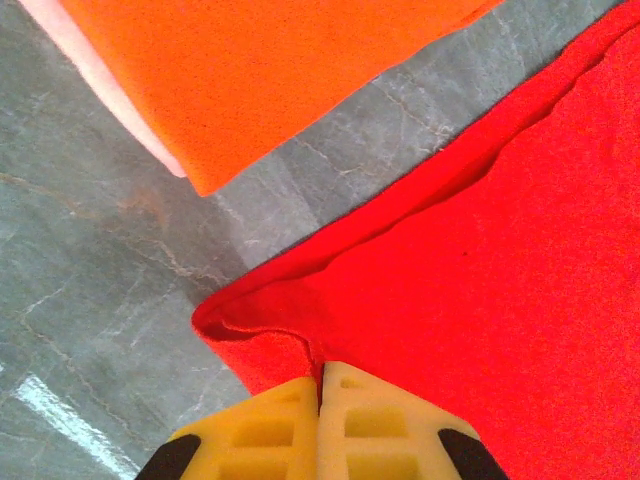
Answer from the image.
In camera coordinates, the surface at (106, 52) has a depth of 0.108 meters.
Looking through the camera, the surface at (349, 400) is about 0.075 meters away.
Relative to the camera, the surface at (120, 219) sits at a depth of 0.154 meters.
Comparing the surface at (222, 387) and the surface at (444, 462), the more distant object is the surface at (222, 387).
The camera sees the surface at (570, 166) at a depth of 0.221 meters.
Measured from the camera, the surface at (460, 306) is 0.213 meters away.
